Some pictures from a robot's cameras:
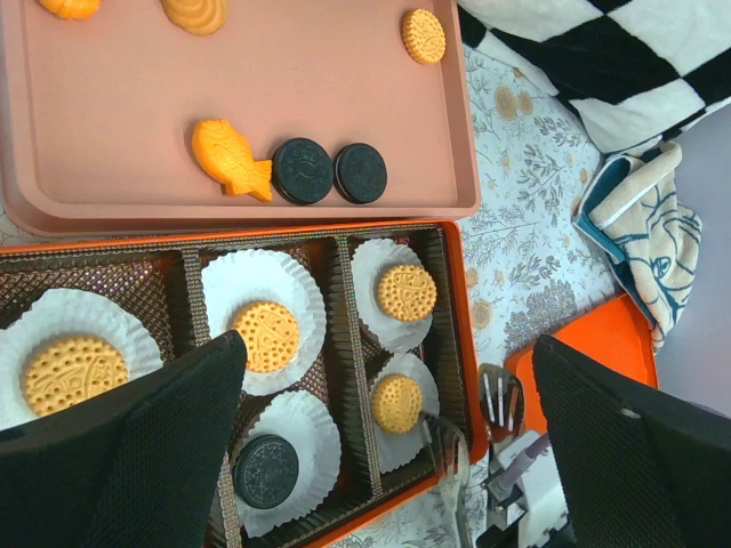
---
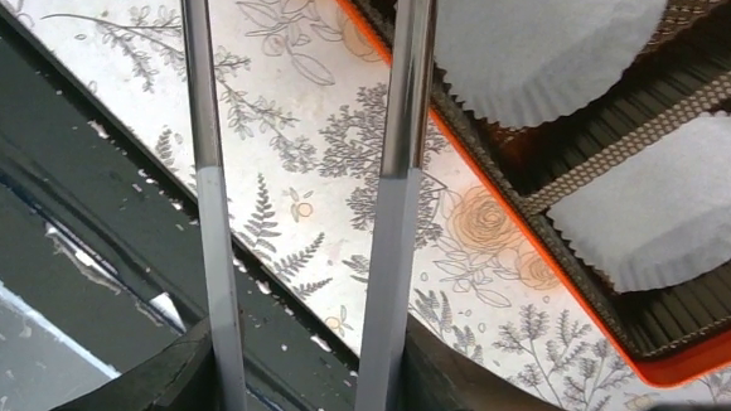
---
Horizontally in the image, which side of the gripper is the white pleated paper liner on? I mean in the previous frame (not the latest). Left.
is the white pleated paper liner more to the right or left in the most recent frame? Right.
